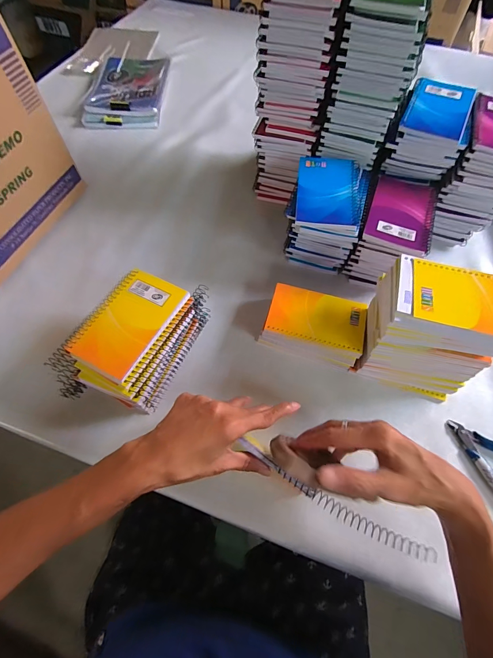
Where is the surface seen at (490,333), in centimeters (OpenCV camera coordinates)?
(24.6, 0.4, 32.5)

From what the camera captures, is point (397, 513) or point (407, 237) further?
point (407, 237)

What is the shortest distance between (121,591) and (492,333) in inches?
22.43

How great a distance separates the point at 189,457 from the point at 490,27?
184.7 centimetres

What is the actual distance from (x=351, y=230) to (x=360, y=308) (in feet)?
0.349

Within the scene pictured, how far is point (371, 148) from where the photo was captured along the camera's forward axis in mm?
479

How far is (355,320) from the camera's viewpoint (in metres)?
0.441

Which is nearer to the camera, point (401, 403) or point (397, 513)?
point (397, 513)

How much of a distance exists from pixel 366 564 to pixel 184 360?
1.031 feet

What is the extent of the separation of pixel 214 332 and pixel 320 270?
0.211 m

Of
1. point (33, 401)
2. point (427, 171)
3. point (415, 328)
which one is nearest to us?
point (415, 328)

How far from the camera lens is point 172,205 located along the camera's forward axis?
594 mm

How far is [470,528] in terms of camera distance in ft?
0.853

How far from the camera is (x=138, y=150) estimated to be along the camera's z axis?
0.687 m

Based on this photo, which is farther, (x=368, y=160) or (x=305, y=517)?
(x=368, y=160)

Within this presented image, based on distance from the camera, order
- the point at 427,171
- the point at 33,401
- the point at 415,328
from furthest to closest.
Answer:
the point at 427,171 → the point at 33,401 → the point at 415,328

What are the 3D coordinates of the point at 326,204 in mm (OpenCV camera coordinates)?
(110, -170, 440)

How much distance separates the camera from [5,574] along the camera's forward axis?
0.821 ft

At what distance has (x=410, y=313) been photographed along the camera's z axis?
1.095 ft

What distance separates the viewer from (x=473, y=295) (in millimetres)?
344

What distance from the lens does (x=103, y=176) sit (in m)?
0.651

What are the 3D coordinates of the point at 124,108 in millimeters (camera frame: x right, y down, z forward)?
(-268, -484, 706)

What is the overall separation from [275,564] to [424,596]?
0.242 meters
